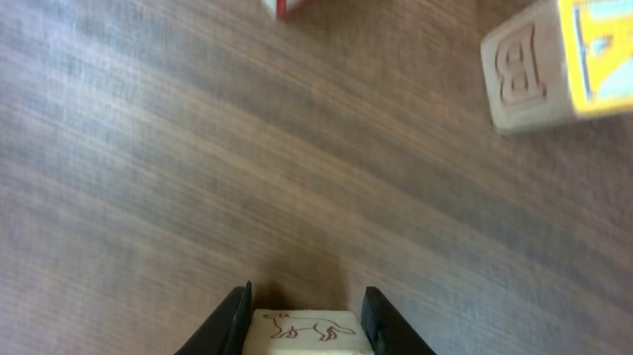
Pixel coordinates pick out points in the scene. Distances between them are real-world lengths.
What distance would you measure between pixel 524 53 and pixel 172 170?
10.5cm

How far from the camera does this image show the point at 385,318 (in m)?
0.074

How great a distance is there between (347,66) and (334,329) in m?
0.076

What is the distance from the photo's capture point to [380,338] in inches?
2.88

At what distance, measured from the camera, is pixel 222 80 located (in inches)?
4.04

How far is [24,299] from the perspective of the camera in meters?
0.094

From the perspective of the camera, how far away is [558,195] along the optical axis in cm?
11.7

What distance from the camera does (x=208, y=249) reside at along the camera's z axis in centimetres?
10.1

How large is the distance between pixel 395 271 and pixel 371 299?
28 millimetres

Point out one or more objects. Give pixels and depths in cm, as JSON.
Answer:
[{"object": "cream cube", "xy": [310, 339], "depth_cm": 7.8}]

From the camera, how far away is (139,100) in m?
0.099

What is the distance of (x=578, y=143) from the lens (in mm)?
118

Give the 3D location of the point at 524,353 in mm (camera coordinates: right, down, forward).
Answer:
(70, 59, 115)

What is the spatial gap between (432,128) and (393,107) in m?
0.015

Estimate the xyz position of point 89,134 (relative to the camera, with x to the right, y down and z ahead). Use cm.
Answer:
(-6.6, -1.2, 9.7)

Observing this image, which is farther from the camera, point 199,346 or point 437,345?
point 437,345

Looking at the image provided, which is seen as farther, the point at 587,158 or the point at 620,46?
the point at 587,158

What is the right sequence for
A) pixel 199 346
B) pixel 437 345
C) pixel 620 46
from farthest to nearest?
pixel 437 345, pixel 620 46, pixel 199 346
